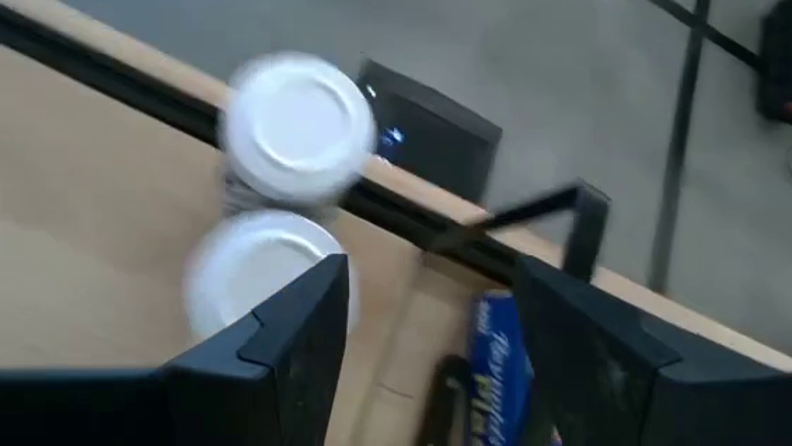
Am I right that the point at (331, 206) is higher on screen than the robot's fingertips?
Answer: yes
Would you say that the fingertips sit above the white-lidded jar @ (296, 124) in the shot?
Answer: no
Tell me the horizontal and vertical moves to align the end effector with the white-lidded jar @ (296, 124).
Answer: 3.9 cm left / 2.8 cm up
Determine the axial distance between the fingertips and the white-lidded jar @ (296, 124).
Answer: 4.1 cm
